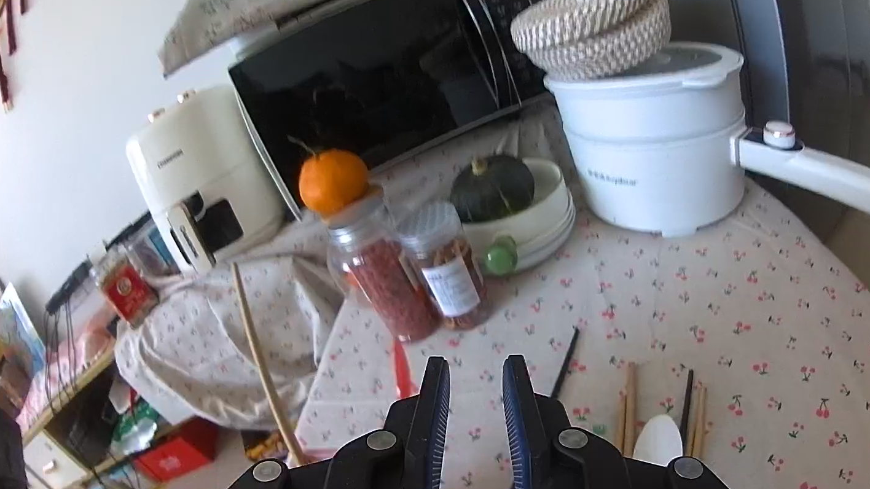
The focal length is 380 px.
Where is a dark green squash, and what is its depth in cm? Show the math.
Position in the image: (497, 187)
Edge pixels: (449, 195), (534, 180)
Size in the image = √((534 - 449)² + (195 - 180)²) = 86 px
Actual size ≈ 9.5 cm
Distance from the camera = focal length · actual size / size in the image = 380 · 9.5 / 86 = 42.0 cm
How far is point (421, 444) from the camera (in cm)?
7.9
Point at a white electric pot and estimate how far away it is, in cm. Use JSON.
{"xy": [660, 142], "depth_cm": 31.1}
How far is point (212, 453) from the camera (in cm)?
72.9
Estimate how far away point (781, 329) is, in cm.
24.0
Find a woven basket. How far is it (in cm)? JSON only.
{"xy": [603, 26], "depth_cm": 25.9}
